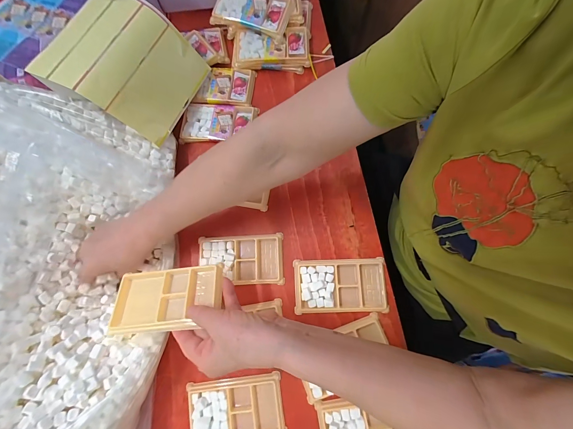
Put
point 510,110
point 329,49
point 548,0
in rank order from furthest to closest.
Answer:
point 329,49, point 510,110, point 548,0

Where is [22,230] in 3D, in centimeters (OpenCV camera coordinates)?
(-37.9, 2.3, 36.9)

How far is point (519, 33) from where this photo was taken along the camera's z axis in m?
0.148

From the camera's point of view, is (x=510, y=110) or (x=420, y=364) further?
(x=420, y=364)

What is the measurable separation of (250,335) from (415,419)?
0.169 m

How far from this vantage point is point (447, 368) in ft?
0.871

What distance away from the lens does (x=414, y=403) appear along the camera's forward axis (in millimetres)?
236

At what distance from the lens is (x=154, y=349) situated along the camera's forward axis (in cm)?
34.8

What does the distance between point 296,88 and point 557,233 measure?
42.3 cm

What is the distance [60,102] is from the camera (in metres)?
0.384

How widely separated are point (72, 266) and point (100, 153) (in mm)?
179

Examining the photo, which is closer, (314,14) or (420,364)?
(420,364)

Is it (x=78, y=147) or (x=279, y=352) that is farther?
(x=78, y=147)

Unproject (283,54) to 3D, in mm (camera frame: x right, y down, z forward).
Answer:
(-5, -286, 459)

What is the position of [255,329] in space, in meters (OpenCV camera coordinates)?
(-0.031, 0.114, 0.254)

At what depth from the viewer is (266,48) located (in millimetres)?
461

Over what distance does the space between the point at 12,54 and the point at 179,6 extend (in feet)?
0.963

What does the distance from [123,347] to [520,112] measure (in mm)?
473

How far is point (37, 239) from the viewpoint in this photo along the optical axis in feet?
1.231

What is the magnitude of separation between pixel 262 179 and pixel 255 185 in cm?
1.2

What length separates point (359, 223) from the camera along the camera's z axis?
1.360 feet

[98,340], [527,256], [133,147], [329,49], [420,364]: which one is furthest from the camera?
[329,49]

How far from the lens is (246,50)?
0.465 meters
